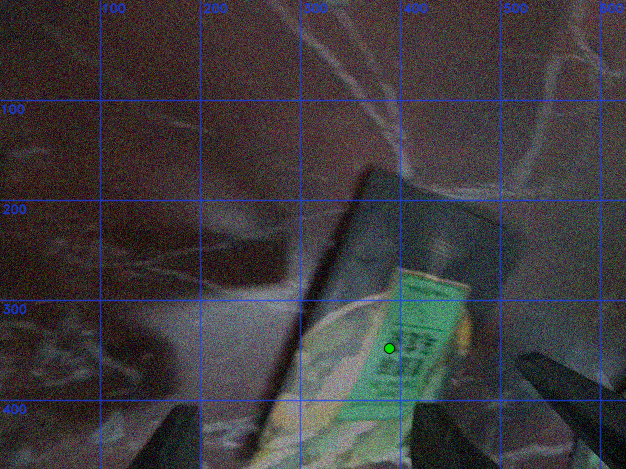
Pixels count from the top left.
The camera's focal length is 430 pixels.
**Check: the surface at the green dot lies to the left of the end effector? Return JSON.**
{"answer": false}

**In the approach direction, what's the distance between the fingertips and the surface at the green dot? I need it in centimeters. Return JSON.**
{"answer_cm": 3.4}

